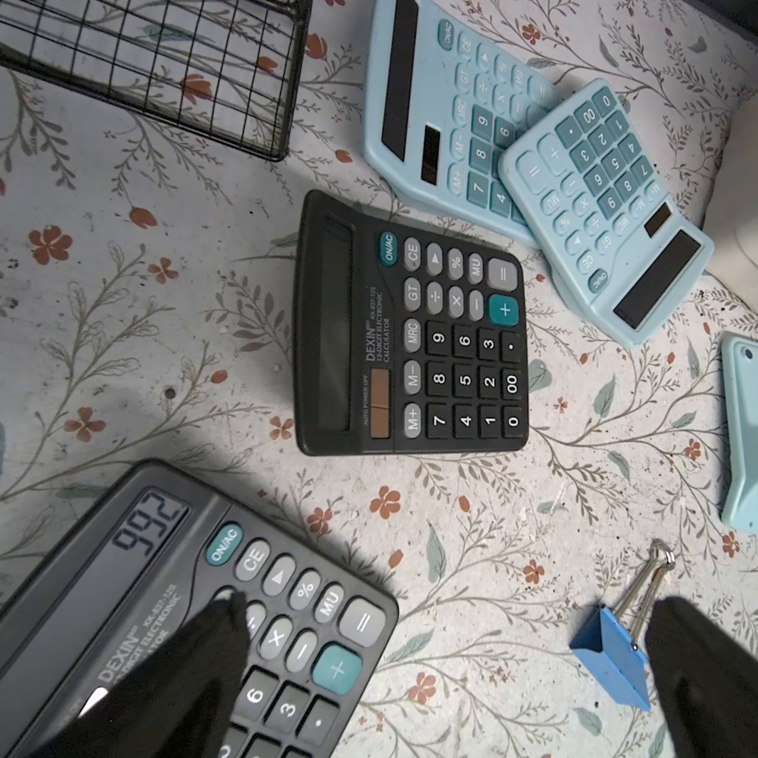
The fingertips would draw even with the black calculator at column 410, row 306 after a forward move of 161 millimeters.
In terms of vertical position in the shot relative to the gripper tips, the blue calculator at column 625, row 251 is further up.
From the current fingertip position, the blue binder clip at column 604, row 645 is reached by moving 97 millimeters to the right, 159 millimeters down and 96 millimeters forward.
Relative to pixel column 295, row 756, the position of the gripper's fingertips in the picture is higher.
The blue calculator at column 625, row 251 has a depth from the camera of 290 millimeters.
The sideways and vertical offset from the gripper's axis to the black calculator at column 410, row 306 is 16 millimeters to the left and 16 millimeters up.
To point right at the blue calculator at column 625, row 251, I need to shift 126 millimeters to the right and 30 millimeters up.
